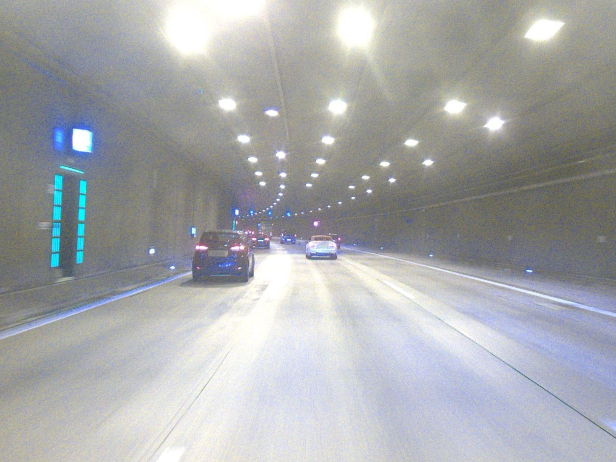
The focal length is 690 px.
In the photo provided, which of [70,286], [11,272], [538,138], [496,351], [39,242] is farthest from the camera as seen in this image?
[538,138]

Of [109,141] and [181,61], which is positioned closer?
[181,61]

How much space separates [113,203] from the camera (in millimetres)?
21498

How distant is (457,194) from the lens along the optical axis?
42413 millimetres

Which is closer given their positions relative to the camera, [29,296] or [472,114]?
[29,296]

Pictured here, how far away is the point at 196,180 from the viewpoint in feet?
127

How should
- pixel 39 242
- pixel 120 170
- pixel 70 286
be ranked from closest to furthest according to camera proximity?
pixel 39 242 < pixel 70 286 < pixel 120 170

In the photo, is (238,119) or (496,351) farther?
(238,119)

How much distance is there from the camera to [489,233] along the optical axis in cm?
3672

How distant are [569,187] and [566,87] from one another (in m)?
10.9

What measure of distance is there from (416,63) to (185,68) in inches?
202

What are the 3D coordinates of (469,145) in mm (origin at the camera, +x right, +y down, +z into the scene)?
(6323, -3197, 26691)

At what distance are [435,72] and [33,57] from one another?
8.68 m

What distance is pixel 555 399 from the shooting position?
20.7ft

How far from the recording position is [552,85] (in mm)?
15730

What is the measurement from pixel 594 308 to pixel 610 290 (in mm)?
5595

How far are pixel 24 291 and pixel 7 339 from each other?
5.44 m

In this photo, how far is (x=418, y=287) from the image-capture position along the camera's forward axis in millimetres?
20095

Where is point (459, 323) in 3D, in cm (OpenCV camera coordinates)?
(268, 155, 1202)

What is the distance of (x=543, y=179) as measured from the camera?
95.2 feet

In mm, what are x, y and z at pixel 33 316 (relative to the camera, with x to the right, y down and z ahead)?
(-5016, 1484, 12817)

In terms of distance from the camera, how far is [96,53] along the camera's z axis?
15.5 meters

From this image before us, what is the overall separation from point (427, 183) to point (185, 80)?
30.0m
